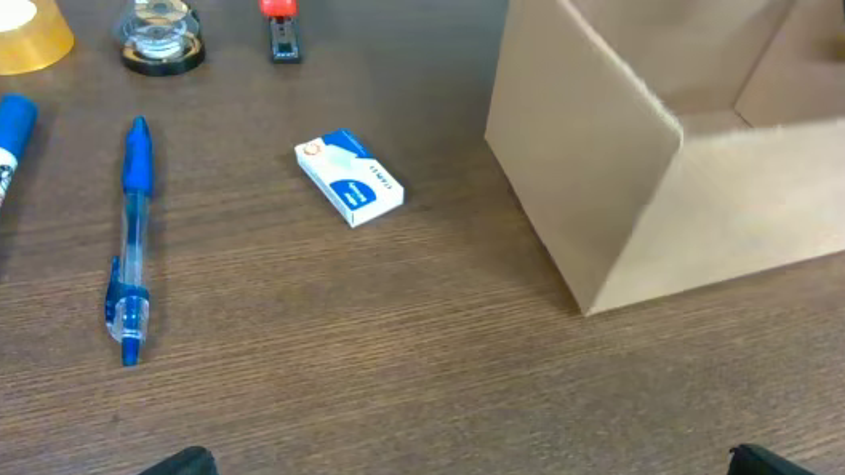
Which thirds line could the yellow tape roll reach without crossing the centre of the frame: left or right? left
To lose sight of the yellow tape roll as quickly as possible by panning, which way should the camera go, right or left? right
